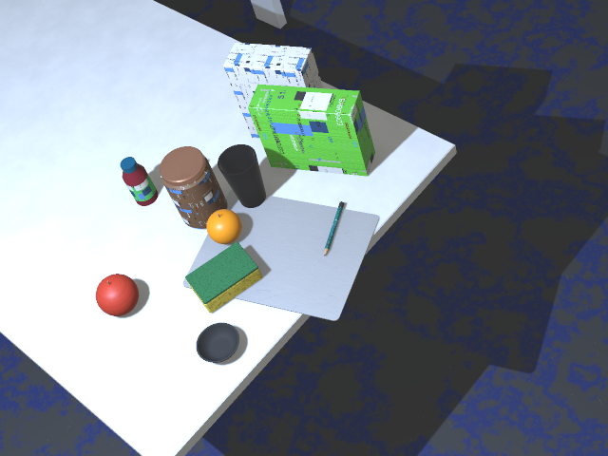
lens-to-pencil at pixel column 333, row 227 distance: 5.6ft
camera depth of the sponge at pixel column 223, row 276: 5.5ft
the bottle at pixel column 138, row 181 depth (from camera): 5.9ft
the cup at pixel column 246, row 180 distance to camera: 5.6ft
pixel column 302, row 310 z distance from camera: 5.4ft
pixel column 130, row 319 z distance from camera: 5.6ft
